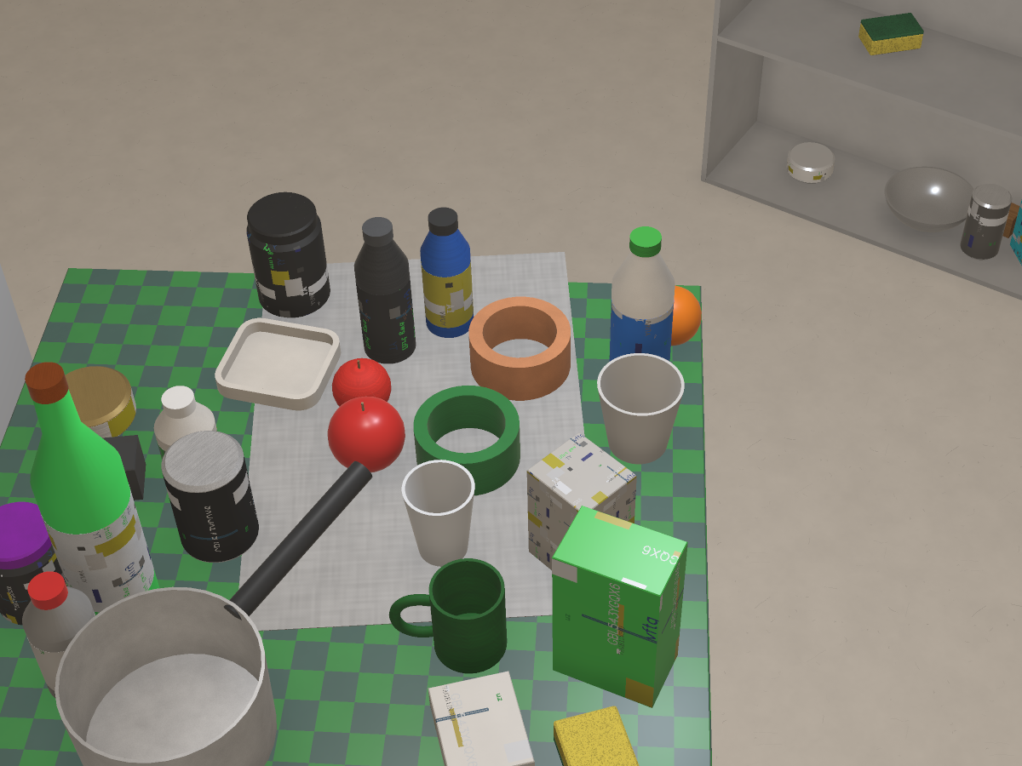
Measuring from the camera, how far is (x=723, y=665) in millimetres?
2234

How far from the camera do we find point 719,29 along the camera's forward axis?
8.970 ft

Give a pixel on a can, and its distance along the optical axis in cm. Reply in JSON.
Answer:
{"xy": [102, 399], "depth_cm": 161.0}

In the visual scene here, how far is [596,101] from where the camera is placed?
314.8 centimetres

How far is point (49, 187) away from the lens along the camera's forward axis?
3.001m

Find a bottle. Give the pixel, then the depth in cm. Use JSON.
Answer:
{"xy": [384, 294], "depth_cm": 161.3}

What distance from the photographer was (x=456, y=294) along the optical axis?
1.665 meters

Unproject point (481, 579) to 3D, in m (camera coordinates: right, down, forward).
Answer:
(-0.026, 0.172, 1.415)

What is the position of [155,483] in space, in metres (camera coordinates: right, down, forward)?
(-0.348, 0.098, 1.578)

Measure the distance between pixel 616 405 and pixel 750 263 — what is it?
127.7cm

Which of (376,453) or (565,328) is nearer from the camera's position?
(376,453)

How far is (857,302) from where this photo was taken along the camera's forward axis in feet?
8.976

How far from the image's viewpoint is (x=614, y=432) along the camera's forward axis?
155.4 centimetres

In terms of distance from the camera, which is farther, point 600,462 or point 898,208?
point 898,208

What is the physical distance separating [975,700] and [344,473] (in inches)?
45.11

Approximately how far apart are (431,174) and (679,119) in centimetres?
49.7

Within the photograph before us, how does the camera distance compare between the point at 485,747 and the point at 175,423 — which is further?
the point at 175,423

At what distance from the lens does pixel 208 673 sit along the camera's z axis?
1.417 metres

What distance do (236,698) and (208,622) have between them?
0.071 metres
